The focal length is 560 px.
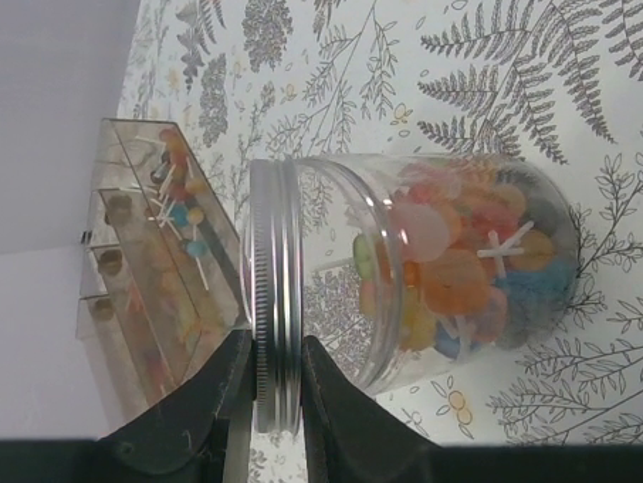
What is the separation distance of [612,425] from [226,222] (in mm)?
306

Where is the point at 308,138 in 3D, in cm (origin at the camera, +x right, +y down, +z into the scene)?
(-0.8, -6.2, 34.3)

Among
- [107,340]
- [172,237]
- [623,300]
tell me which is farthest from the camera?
[107,340]

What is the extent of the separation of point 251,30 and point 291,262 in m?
0.292

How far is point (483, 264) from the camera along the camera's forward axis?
18.0cm

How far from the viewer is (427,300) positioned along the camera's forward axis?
0.554 ft

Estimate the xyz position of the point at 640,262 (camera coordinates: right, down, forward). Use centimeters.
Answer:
(10.8, 0.7, 19.7)

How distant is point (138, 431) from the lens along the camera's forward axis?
7.9 centimetres

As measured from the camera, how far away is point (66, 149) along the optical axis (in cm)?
69.5

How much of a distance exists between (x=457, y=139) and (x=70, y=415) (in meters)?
0.673

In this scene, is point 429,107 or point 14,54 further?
point 14,54

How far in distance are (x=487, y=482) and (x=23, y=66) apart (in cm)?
66.2

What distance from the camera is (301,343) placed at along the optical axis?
134 millimetres

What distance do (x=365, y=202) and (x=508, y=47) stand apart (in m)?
0.110

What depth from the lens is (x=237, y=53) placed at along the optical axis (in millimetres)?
404

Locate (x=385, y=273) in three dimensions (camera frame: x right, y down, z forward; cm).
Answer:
(1.8, 0.9, 16.2)

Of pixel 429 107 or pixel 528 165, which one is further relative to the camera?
pixel 429 107

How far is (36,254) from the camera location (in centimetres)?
83.7

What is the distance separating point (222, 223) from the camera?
446 millimetres

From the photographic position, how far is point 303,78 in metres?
0.343

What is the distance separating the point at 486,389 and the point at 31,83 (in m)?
0.572

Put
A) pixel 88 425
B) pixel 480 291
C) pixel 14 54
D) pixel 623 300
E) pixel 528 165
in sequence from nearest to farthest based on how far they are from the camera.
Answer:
pixel 480 291 → pixel 623 300 → pixel 528 165 → pixel 14 54 → pixel 88 425

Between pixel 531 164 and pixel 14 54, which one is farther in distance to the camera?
pixel 14 54
